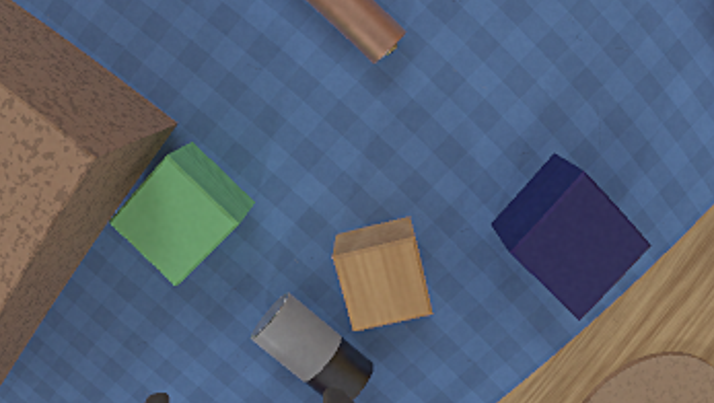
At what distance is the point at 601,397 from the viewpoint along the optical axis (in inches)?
11.05

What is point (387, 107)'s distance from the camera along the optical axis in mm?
255

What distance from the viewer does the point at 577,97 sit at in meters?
0.25

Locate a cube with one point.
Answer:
(381,274)

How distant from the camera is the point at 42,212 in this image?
0.18 metres

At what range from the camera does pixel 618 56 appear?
0.25 metres

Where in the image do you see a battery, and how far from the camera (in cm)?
(311, 348), 25.3 cm

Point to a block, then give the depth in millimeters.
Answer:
(182, 212), 228 millimeters

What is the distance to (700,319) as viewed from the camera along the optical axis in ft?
0.90

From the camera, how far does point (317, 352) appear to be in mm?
254

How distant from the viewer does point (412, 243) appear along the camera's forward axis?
23.4cm
